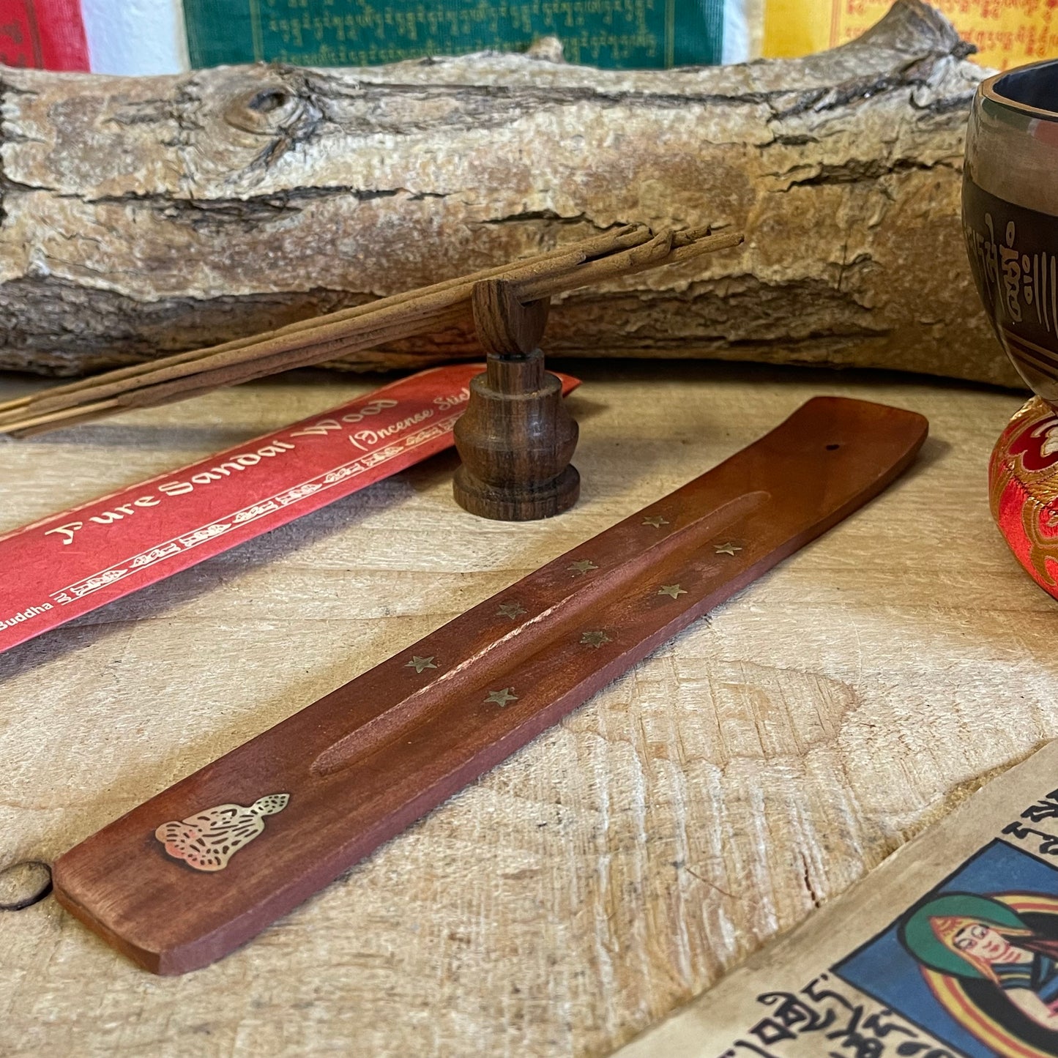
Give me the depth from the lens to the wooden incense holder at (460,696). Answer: 14.7 inches
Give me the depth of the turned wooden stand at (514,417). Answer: 17.5 inches
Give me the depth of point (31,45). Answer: 23.4 inches
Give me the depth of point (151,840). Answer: 13.0 inches
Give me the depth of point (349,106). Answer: 20.2 inches
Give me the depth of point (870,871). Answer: 13.2 inches
